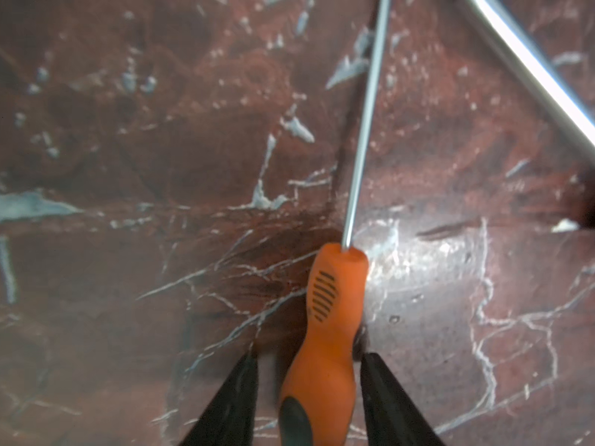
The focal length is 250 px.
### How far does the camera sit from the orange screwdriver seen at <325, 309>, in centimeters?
roughly 8 centimeters

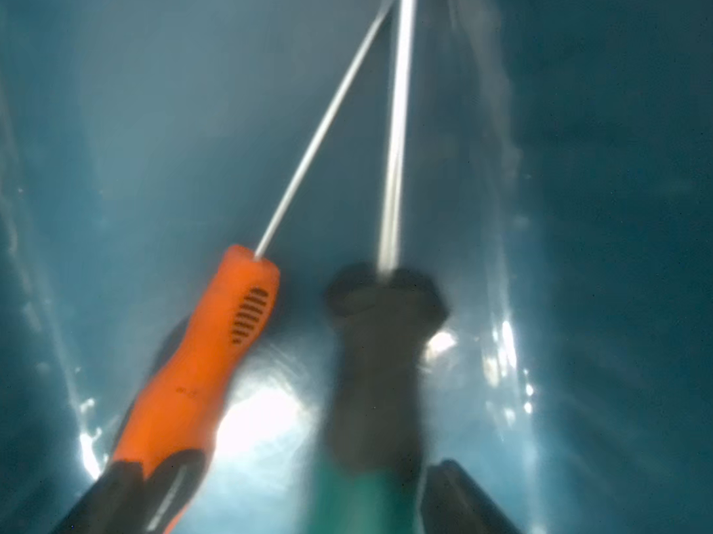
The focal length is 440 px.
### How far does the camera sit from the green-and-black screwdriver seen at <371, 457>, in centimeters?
roughly 10 centimeters

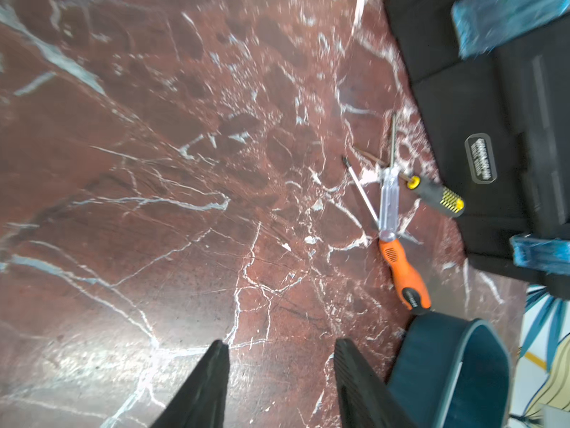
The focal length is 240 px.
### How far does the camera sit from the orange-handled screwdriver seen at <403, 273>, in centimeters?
roughly 27 centimeters

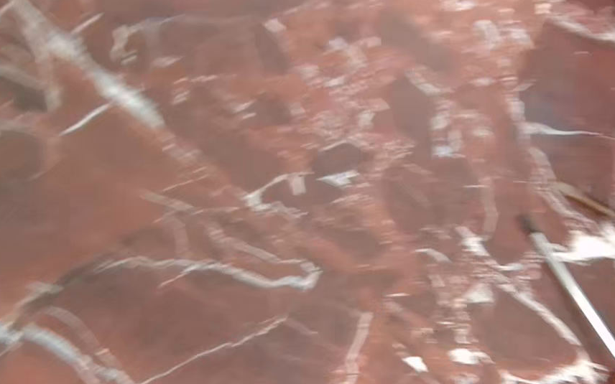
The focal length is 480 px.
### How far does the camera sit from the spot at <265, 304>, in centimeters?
roughly 23 centimeters

